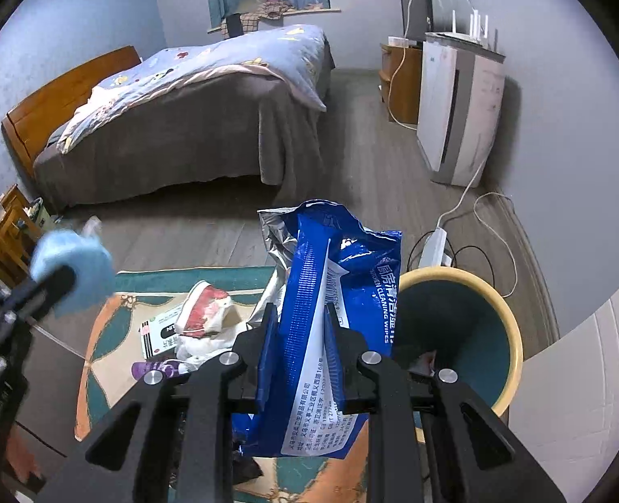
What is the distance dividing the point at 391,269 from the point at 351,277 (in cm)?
2.7

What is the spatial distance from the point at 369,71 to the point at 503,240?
8.862 feet

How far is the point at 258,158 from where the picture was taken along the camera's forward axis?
71.3 cm

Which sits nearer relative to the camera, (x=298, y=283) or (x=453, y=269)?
(x=298, y=283)

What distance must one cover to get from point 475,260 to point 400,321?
1.409 feet

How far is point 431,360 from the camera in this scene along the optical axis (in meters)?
0.466

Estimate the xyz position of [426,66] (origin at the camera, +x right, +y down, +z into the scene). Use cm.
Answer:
(51.0, -78.4, 75.7)

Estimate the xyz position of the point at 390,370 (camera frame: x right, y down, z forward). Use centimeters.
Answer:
(2.7, 3.9, 7.2)

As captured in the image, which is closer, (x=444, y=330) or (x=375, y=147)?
(x=444, y=330)

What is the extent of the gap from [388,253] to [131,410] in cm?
14.3

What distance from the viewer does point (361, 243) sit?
142 mm

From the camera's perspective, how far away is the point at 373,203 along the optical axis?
856 millimetres

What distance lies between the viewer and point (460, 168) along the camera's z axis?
83.4 centimetres

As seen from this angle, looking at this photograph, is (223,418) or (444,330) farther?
(444,330)

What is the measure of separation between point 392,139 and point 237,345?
4.413 feet

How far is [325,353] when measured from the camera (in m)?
0.107

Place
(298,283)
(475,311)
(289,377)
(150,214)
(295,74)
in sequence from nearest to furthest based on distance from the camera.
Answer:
(289,377) → (298,283) → (475,311) → (295,74) → (150,214)

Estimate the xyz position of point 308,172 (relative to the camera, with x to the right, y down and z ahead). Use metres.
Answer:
(-0.001, -0.274, 0.839)

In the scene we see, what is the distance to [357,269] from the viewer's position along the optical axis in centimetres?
14.0

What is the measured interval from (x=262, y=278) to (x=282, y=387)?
305 millimetres

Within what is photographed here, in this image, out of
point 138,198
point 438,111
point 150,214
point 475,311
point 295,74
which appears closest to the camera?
point 475,311

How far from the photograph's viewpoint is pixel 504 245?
0.680 m

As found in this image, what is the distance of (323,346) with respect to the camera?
108 mm
